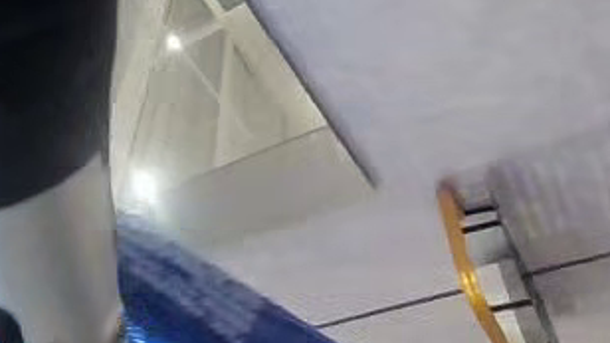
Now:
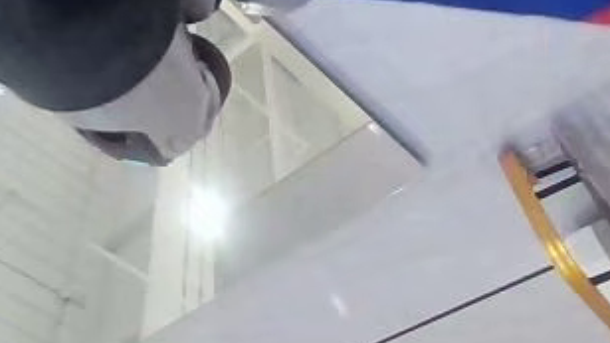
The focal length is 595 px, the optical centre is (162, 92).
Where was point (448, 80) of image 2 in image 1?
[410, 119]
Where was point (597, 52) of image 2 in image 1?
[536, 120]
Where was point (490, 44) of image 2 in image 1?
[451, 96]
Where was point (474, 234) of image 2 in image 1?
[400, 252]
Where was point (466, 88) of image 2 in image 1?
[423, 128]
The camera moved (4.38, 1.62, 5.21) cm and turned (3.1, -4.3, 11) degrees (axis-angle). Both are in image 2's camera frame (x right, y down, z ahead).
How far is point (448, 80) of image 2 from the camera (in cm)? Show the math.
In image 1: (410, 119)
Lens distortion: small
With the camera's turn undone = (410, 119) rotated by (-3.1, 4.3, -11) degrees = (468, 99)
Disparity in x = 468 - 448 = 20 px
Pixels from centre = 468 - 162 = 306 px
Depth = (focal length * move right - pixels from centre * move ahead) / disparity = (595 * 4.38 - 306 * 5.21) / 20 = (2606.1 - 1594.26) / 20 = 1011.84 / 20 = 50.6 cm
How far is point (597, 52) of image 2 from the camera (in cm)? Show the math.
In image 1: (536, 120)
Lens distortion: small
With the camera's turn undone = (536, 120) rotated by (-3.1, 4.3, -11) degrees = (603, 74)
Disparity in y = 74 - 52 = 22 px
Pixels from centre = 74 - 92 = -18 px
Depth = (focal length * move down - pixels from centre * move ahead) / disparity = (595 * 1.62 - (-18) * 5.21) / 22 = (963.9 - (-93.78)) / 22 = 1057.68 / 22 = 48.1 cm
